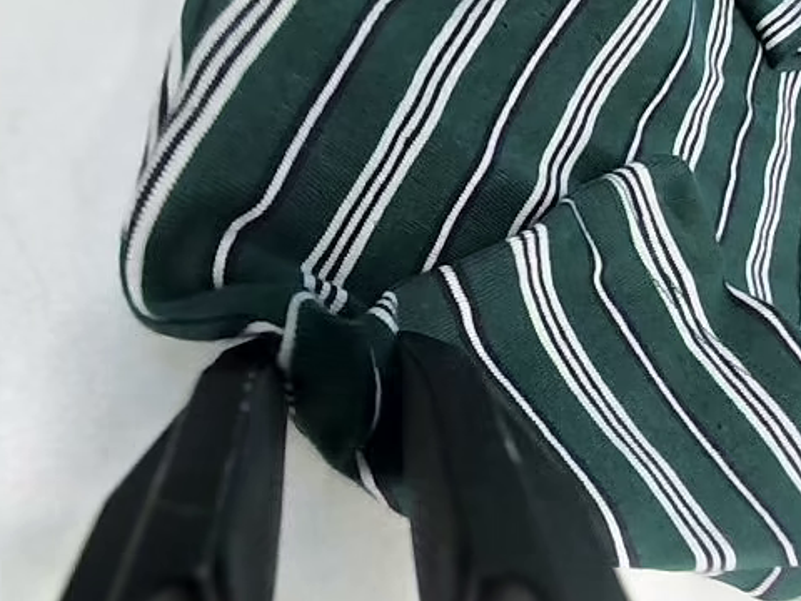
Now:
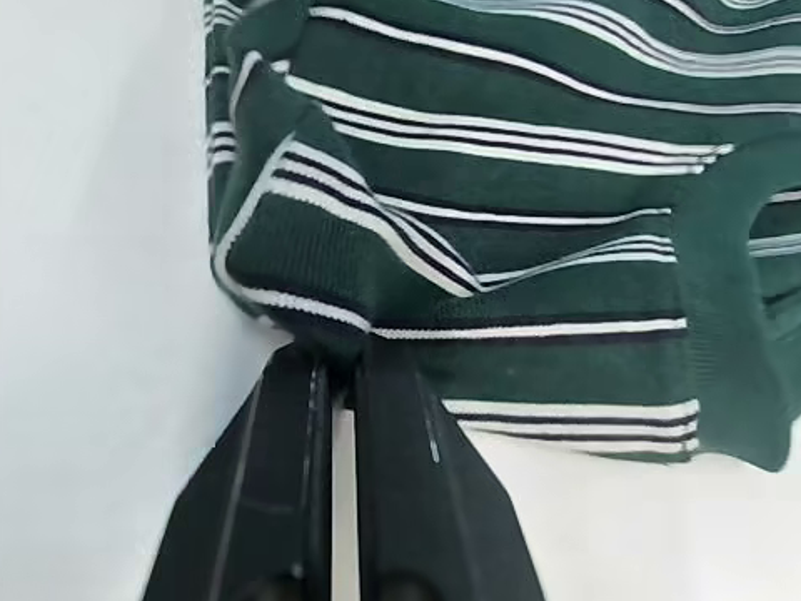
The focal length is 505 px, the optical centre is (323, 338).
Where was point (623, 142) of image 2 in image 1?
out of view
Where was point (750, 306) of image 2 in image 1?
out of view
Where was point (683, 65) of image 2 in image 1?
out of view
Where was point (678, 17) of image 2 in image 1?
out of view
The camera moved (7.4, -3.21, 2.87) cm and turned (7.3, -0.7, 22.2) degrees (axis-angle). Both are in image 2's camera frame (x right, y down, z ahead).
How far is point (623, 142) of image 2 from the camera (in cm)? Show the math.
In image 1: out of view, so can't triangulate
Estimated depth ≈ 13.7 cm
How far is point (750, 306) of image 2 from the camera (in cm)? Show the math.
In image 1: out of view, so can't triangulate
Estimated depth ≈ 11.6 cm
